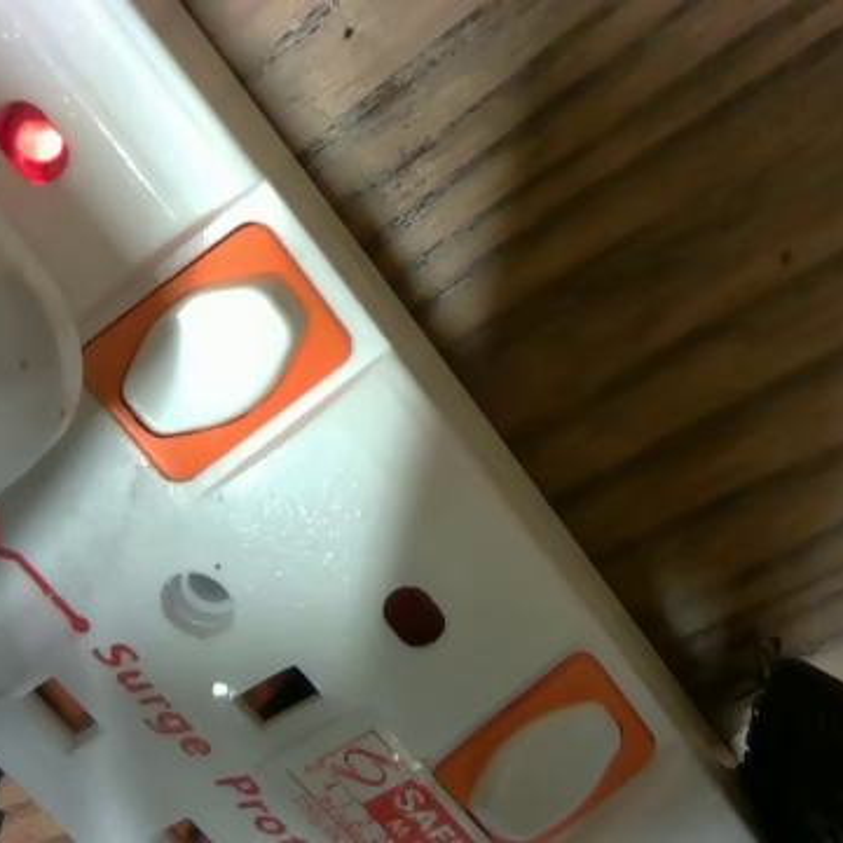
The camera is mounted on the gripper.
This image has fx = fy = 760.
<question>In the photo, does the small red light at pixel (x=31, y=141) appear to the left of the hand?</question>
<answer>yes</answer>
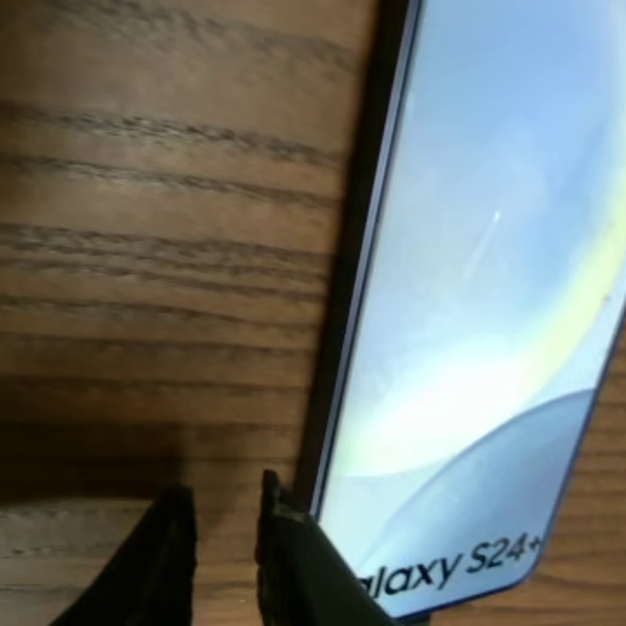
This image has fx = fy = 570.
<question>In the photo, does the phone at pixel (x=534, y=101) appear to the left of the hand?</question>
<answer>no</answer>
